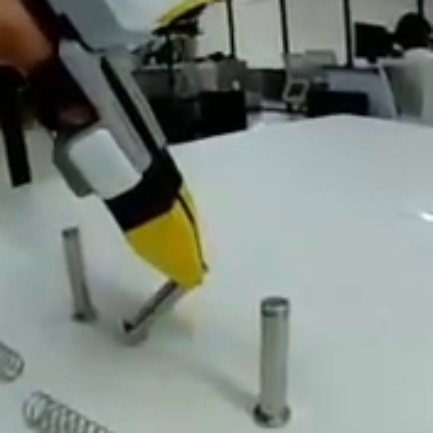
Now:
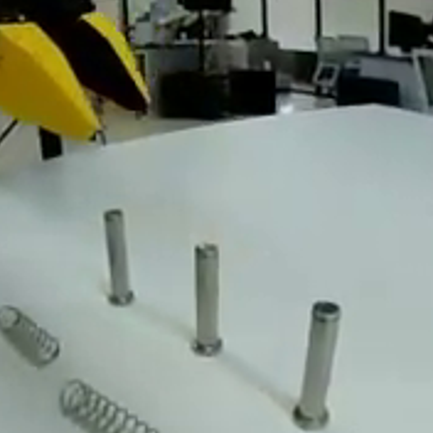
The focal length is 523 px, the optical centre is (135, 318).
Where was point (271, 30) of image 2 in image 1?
[239, 50]
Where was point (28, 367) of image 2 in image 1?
out of view
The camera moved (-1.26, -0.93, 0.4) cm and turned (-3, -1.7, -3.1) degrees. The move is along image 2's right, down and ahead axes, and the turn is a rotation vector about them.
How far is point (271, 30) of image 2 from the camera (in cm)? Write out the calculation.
Same point in image 1: (239, 50)
Lens distortion: too large to triangulate
Depth by eye ≈ 531.9 cm
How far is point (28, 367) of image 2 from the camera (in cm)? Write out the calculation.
Same point in image 1: out of view, so can't triangulate
Depth by eye ≈ 27.7 cm
